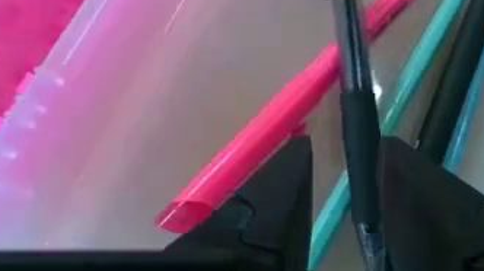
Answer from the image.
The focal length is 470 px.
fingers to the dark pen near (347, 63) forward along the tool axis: 4.9 centimeters
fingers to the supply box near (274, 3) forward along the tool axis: 7.8 centimeters
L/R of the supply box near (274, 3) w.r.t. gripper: left
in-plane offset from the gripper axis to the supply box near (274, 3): left 2.3 centimeters, up 2.2 centimeters
